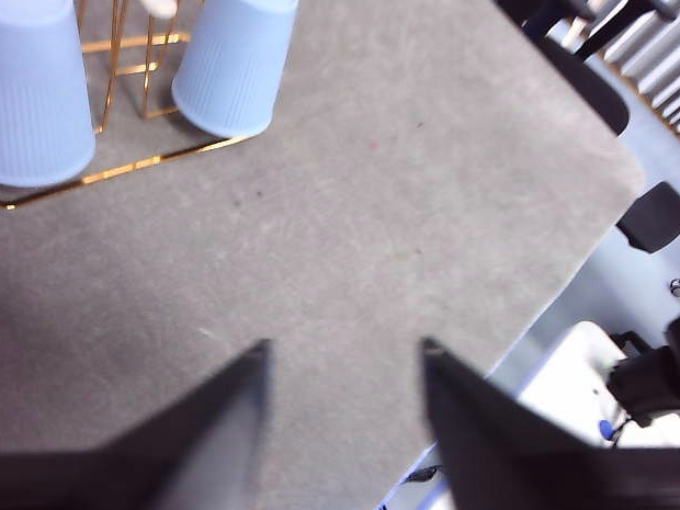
[request] Find the distance between the spot at pixel (210, 113) and the camera. Roughly is fine.
[reply] roughly 41 centimetres
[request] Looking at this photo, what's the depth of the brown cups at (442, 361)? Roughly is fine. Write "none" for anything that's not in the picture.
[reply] none
[request] Give me the depth of the cups at (237, 56). Roughly is fine. Write "none" for anything that's not in the picture.
[reply] roughly 37 centimetres
[request] i need the depth for the spot at pixel (602, 313)
Roughly is fine.
[reply] roughly 185 centimetres
